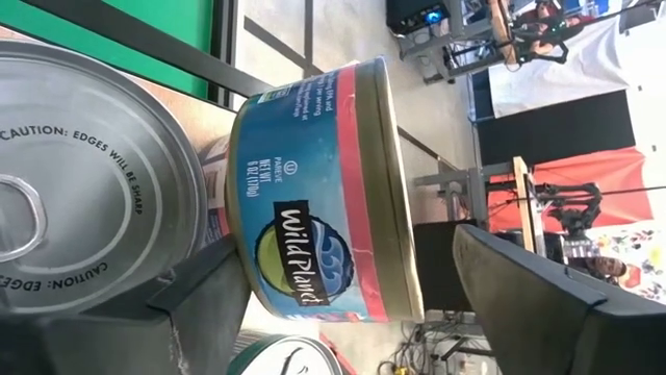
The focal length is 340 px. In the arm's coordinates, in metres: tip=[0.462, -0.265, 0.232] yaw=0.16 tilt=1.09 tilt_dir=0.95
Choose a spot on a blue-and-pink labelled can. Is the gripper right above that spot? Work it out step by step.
Blue-and-pink labelled can: at (311, 188)
Spot straight below the gripper: (253, 254)
Gap right in the picture ≈ -0.033 m, ignoring height (the point only appears right of the landing spot because of the viewpoint)
Gap up in the picture ≈ 0.008 m
Picture right, in the arm's axes = (cos(yaw), sin(yaw)) = (cos(0.16), sin(0.16)) = (0.987, 0.159)
Picture up, in the arm's axes = (-sin(yaw), cos(yaw)) = (-0.159, 0.987)
Move = gap right × picture right + gap up × picture up = -0.033 × (0.987, 0.159) + 0.008 × (-0.159, 0.987) = (-0.034, 0.003) m
Target = tip + move = (0.462, -0.265) + (-0.034, 0.003) = (0.428, -0.262) m
Distance to move = √((-0.034)² + 0.003²) = 0.034 m
Lined up (within 0.02 m)? 0.034 ≥ 0.02, so no
